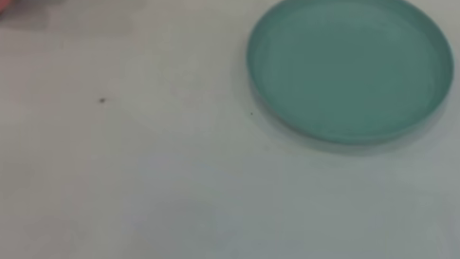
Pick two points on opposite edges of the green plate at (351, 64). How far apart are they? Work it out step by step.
Real size ≈ 20.5 cm
Edges: (248, 65), (452, 65)
Size in pixels = 452 - 248 = 204 px
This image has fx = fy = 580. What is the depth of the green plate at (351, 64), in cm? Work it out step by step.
Depth = focal length · real size / size in pixels = 580 · 20.5 / 204 = 58.3 cm
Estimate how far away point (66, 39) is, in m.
0.611
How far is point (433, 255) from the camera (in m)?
0.489
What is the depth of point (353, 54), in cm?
59.9
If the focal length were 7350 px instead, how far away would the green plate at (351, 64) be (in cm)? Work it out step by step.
Depth = focal length · real size / size in pixels = 7350 · 20.5 / 204 = 738.6 cm
